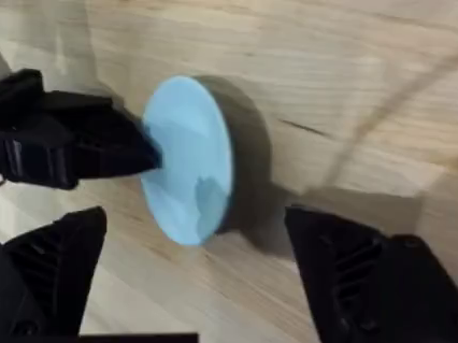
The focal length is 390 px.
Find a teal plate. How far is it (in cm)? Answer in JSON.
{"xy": [189, 186], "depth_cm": 27.6}
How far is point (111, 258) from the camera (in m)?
0.371
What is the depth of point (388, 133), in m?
0.209
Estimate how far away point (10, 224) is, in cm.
48.0
